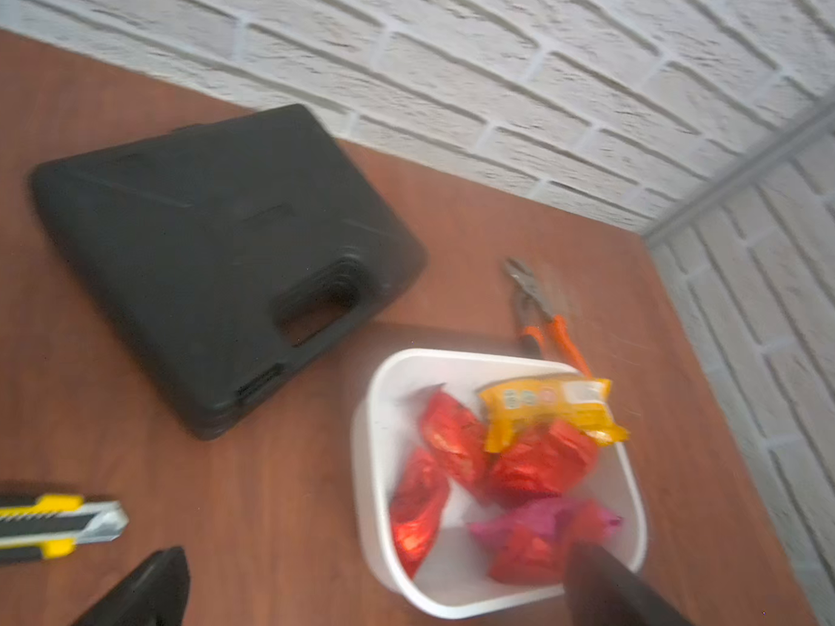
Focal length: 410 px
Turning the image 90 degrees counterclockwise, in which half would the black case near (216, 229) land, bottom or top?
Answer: bottom
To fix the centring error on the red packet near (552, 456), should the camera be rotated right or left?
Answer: right
